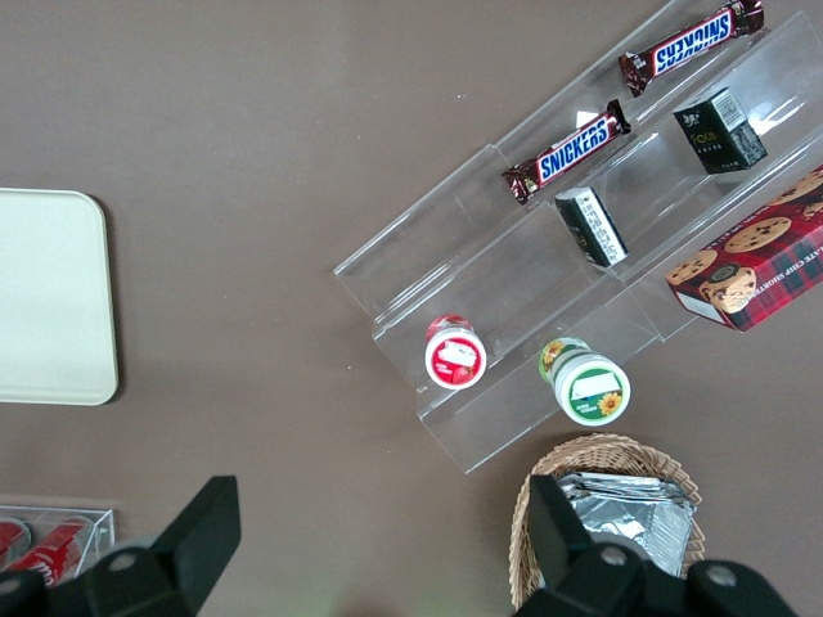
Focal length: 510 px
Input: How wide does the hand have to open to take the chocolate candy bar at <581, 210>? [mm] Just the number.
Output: 37
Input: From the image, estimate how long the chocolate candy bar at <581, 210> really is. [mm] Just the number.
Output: 77
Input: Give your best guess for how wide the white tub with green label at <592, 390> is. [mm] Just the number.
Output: 48
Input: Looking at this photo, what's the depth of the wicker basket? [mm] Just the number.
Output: 621
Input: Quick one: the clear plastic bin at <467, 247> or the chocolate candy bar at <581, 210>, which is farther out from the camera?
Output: clear plastic bin
